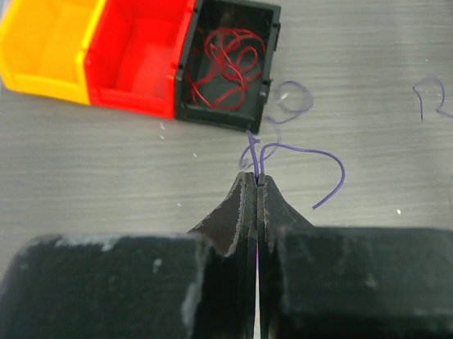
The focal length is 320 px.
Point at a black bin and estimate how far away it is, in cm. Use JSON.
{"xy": [230, 44], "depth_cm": 50.4}
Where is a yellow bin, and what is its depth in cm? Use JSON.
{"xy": [52, 17], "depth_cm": 49.3}
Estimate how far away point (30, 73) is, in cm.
46.8
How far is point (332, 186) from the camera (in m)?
0.47
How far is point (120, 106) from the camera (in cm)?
44.7
